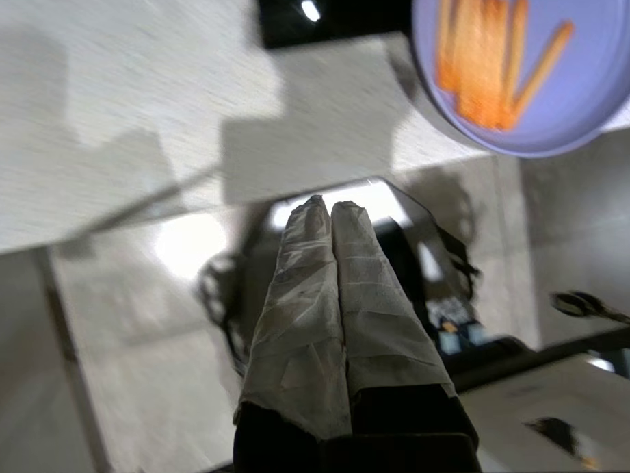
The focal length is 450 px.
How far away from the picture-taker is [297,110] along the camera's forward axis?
337 mm

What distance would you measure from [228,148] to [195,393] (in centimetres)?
111.1

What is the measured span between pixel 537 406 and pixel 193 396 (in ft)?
3.519

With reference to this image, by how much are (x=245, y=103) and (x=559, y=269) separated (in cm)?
132.8

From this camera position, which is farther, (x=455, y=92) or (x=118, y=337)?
(x=118, y=337)

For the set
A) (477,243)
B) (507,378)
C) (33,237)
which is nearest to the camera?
(33,237)

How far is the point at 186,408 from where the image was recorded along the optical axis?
1.268 metres

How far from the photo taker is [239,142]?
1.081ft

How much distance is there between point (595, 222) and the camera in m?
1.383

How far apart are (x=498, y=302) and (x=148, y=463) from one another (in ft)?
3.722

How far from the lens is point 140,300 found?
1182 mm

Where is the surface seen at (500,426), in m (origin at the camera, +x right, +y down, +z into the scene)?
(0.156, 0.161, 0.384)

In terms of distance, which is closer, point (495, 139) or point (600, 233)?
point (495, 139)

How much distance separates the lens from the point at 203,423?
1286 mm

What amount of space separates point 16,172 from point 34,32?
95 mm

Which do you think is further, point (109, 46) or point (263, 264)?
point (263, 264)

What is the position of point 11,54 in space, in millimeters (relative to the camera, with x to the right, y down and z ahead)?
(-205, -123, 288)

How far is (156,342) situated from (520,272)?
1.077m

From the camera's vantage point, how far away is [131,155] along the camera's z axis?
0.312m

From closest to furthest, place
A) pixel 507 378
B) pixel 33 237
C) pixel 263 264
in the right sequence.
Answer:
pixel 33 237
pixel 507 378
pixel 263 264

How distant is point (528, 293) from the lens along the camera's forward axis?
1.373m

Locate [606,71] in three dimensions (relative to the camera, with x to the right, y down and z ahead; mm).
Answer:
(230, -131, 370)

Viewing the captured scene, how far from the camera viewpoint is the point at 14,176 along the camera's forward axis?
295 mm
